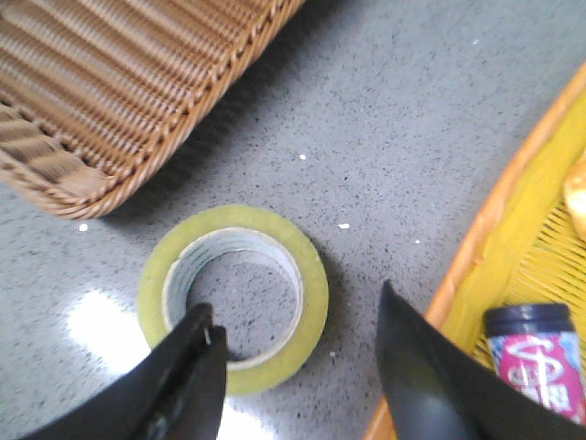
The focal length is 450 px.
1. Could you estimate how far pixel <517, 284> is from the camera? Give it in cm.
29.8 cm
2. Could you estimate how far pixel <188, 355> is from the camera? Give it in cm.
8.7 cm
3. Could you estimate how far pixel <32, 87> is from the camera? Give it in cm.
33.9 cm
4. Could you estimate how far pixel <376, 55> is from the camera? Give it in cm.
36.7 cm
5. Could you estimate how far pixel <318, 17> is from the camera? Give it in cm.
37.7 cm
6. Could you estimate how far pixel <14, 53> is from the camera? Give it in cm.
34.9 cm
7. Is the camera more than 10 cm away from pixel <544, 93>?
Yes
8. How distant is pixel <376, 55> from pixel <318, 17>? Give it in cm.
5.9 cm
